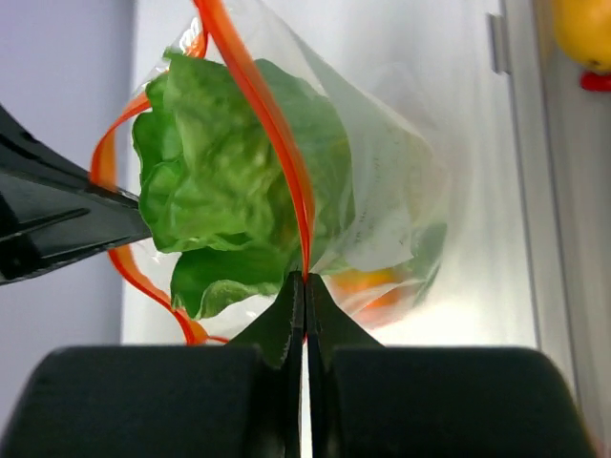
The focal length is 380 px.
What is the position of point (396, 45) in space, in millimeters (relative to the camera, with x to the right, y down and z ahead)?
(83, -178, 351)

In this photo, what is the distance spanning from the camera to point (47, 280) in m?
0.64

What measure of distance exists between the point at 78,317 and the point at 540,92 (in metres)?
0.77

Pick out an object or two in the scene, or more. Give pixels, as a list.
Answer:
- bag [390, 181]
- zipper [266, 119]

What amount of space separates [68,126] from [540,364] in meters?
0.77

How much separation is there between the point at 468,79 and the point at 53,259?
0.33 m

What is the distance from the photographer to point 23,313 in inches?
24.26

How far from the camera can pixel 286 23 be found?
434mm

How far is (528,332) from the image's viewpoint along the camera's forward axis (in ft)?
0.93

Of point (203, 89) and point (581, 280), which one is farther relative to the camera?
point (581, 280)

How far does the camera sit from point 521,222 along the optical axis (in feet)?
0.94

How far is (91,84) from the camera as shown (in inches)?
26.04

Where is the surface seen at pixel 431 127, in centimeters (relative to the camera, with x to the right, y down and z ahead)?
(10.9, -9.4, 33.0)

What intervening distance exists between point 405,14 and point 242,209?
0.992 ft

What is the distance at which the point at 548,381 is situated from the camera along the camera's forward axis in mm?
32

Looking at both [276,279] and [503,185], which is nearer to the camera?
[276,279]

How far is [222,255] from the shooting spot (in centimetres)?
15.9

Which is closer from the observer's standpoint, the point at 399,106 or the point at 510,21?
the point at 510,21
